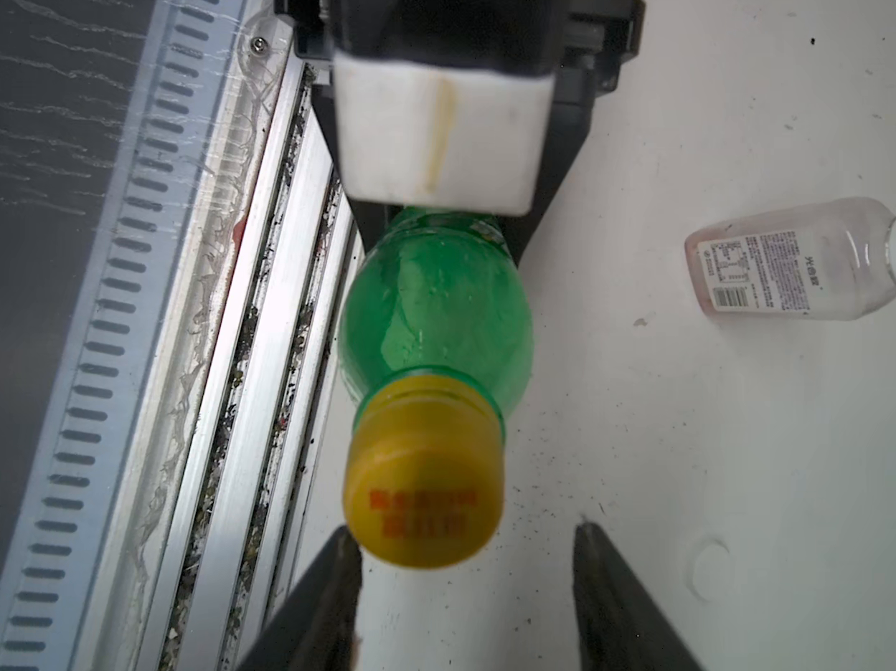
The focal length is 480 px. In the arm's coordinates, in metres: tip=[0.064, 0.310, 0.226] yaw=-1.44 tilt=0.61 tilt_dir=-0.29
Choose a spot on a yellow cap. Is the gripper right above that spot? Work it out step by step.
Yellow cap: pixel (424, 489)
Where the gripper would land: (374, 389)
Error right in the picture ≈ -0.012 m, after correcting for the viewing angle (in raw pixels, the point is right of the landing spot)
Error up in the picture ≈ 0.015 m, after correcting for the viewing angle (in raw pixels, the point is below the landing spot)
Picture right, in the arm's axes = (cos(yaw), sin(yaw)) = (cos(-1.44), sin(-1.44)) = (0.130, -0.991)
Picture up, in the arm's axes = (-sin(yaw), cos(yaw)) = (0.991, 0.130)
Move = error right × picture right + error up × picture up = -0.012 × (0.130, -0.991) + 0.015 × (0.991, 0.130) = (0.013, 0.014) m
Target = tip + move = (0.064, 0.310) + (0.013, 0.014) = (0.077, 0.324) m
Distance to move = √(0.013² + 0.014²) = 0.019 m
Lined up (within 0.02 m)? 0.019 < 0.02, so yes
